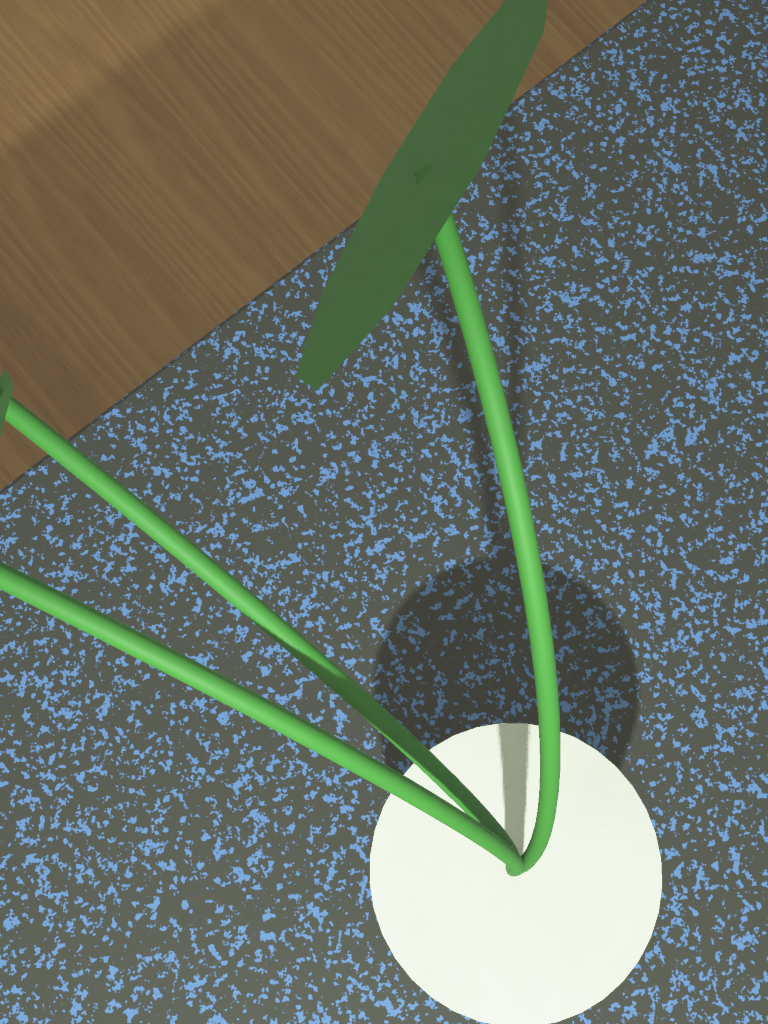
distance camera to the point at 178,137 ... 117 cm.
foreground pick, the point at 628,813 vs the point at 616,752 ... The point at 628,813.
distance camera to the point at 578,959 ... 36 cm.
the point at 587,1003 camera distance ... 36 cm.
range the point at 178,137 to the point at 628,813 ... 94 cm.
